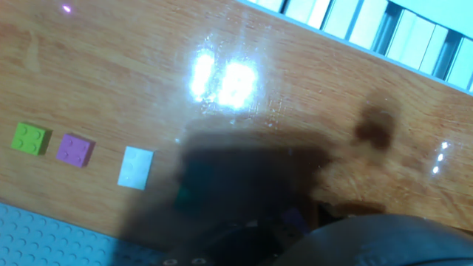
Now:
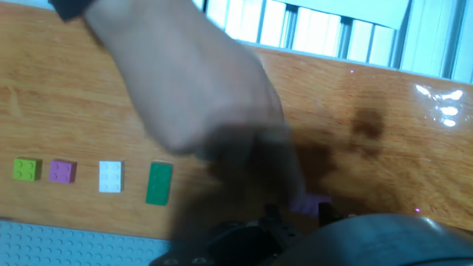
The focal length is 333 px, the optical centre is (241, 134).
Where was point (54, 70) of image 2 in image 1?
[92, 23]
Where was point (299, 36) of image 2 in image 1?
[396, 44]
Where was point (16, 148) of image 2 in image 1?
[23, 110]
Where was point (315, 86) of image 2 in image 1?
[403, 106]
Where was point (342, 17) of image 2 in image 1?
[449, 31]
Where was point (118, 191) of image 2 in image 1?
[142, 187]
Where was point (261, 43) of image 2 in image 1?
[351, 41]
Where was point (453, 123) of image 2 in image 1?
out of view
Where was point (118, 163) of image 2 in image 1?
[149, 154]
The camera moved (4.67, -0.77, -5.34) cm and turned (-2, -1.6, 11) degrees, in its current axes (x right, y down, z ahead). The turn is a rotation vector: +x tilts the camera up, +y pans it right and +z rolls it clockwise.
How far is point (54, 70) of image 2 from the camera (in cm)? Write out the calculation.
Same point in image 1: (92, 23)
Lens distortion: small
With the camera's turn undone = (92, 23) rotated by (2, 1.6, -11) degrees = (82, 41)
Disparity in y = 41 - 70 = -29 px
Pixels from centre = 41 - 134 = -93 px
Depth = (focal length · move down - pixels from centre · move ahead) / disparity = (333 · (-0.77) - (-93) · (-5.34)) / (-29) = (-256.41 - 496.62) / (-29) = -753.03 / (-29) = 26.0 cm
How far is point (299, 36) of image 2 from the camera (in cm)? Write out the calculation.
Same point in image 1: (396, 44)
Lens distortion: small
With the camera's turn undone = (396, 44) rotated by (2, 1.6, -11) degrees = (388, 1)
Disparity in x = 388 - 299 = 89 px
Pixels from centre = 388 - 241 = 147 px
Depth = (focal length · move right - pixels from centre · move ahead) / disparity = (333 · 4.67 - 147 · (-5.34)) / 89 = (1555.11 - (-784.98)) / 89 = 2340.09 / 89 = 26.3 cm
